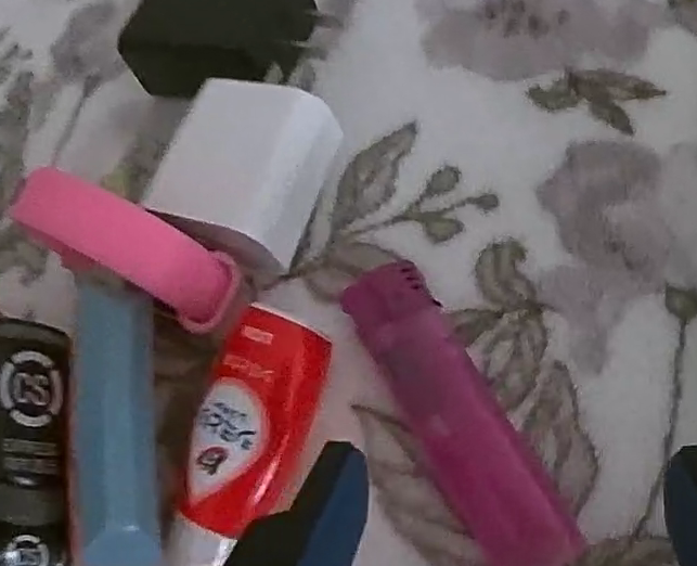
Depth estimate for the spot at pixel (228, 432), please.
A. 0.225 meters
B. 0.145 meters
B. 0.145 meters
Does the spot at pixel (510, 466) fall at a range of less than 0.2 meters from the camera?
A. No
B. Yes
B. Yes
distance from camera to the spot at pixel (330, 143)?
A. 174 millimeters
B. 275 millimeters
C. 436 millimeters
A. 174 millimeters
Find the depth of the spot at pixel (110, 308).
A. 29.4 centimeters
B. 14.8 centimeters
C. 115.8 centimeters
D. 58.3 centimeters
B. 14.8 centimeters
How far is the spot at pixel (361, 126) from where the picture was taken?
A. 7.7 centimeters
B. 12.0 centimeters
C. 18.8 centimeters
C. 18.8 centimeters
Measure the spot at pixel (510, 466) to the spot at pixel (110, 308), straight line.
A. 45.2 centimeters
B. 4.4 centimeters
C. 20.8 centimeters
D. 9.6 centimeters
D. 9.6 centimeters
